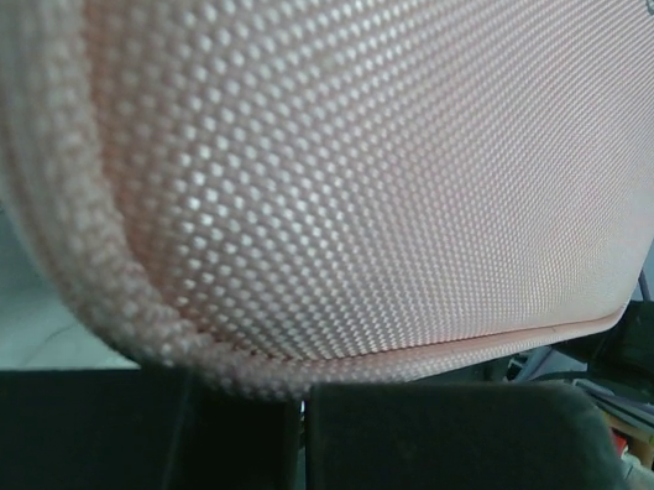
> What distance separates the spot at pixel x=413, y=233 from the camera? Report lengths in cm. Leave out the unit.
8.4
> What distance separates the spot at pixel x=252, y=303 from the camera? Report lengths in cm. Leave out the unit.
6.8
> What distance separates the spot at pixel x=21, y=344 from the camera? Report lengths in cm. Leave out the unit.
14.0
